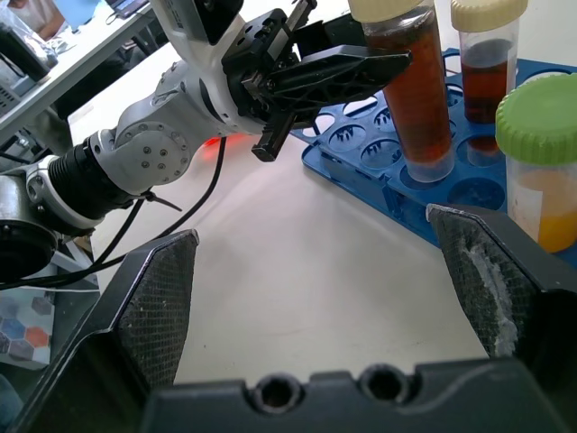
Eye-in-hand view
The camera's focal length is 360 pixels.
The camera is separated from pixel <227, 82> by 8.0 in.
Pixel <119, 23> is at a depth of 46.0 in.
The estimated depth of pixel <65, 220> from the camera is 10.6 in.
From the camera's viewpoint, the farther of pixel <469, 38> and pixel <217, 127> is pixel <217, 127>.
In camera coordinates, pixel <50, 182> has a depth of 10.2 in.
From where the picture was taken, pixel <232, 58> is about 7.5 in away.
